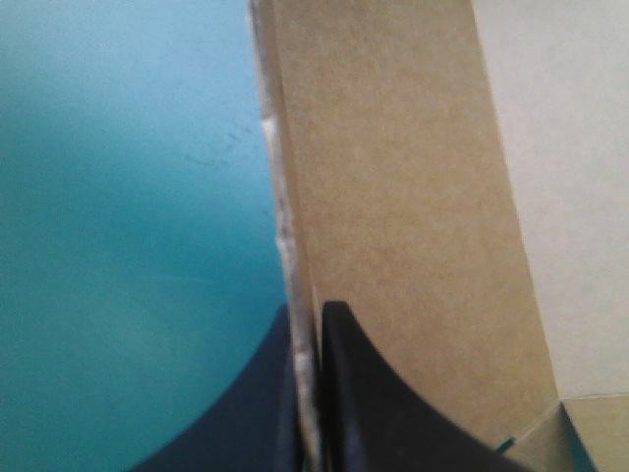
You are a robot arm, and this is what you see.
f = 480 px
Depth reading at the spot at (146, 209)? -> About 14.0 inches.
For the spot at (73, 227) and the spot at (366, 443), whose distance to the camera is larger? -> The spot at (73, 227).
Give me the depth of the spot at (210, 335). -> About 13.2 inches.
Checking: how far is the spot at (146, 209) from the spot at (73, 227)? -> About 2.5 inches.
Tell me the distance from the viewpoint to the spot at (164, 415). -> About 13.5 inches.
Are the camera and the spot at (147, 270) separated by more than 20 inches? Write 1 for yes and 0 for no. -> 0
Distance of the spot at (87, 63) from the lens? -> About 14.6 inches.
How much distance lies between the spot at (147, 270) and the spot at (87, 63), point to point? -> About 6.5 inches.
